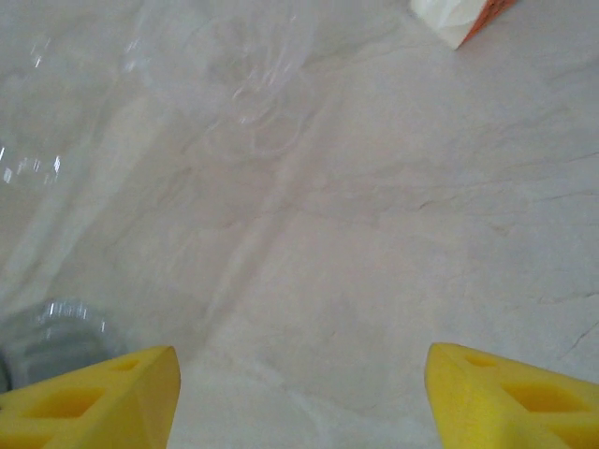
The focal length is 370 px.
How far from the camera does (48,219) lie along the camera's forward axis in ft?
0.922

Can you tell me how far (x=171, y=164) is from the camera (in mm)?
282

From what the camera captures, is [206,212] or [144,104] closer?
[206,212]

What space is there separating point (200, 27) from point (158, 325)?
24.5cm

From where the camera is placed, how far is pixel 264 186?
0.882ft

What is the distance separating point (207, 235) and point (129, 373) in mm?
194

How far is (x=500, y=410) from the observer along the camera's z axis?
0.061 m

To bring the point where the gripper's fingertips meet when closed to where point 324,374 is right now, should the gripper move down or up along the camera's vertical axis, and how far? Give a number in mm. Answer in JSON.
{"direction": "down", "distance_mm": 60}

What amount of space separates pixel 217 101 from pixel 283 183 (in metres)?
0.089

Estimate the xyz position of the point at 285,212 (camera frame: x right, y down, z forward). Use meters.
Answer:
(-0.007, -0.009, 0.262)

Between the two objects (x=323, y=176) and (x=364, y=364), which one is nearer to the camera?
(x=364, y=364)

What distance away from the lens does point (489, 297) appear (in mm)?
234

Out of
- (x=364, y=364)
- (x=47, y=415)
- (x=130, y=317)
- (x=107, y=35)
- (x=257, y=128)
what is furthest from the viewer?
(x=107, y=35)

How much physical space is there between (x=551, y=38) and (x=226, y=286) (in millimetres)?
303

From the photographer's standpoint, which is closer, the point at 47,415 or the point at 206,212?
the point at 47,415

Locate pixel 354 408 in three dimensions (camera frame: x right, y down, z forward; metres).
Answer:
(0.037, 0.113, 0.227)

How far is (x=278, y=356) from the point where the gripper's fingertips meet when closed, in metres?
0.155

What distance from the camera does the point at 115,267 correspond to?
0.266m

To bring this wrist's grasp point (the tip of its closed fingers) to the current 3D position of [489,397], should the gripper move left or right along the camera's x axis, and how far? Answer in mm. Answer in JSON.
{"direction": "right", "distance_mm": 33}

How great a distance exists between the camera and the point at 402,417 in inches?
8.77

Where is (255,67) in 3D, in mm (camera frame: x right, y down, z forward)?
(-32, -127, 295)

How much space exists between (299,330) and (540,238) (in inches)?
6.69

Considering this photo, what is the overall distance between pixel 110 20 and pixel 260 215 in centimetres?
23.1

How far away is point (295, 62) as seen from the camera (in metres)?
0.292

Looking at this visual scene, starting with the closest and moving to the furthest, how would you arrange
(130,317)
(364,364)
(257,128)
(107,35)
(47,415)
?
(47,415), (364,364), (130,317), (257,128), (107,35)

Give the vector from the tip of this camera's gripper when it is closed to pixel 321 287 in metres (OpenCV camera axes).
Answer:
(0.016, 0.006, 0.154)

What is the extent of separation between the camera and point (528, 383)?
0.229 ft
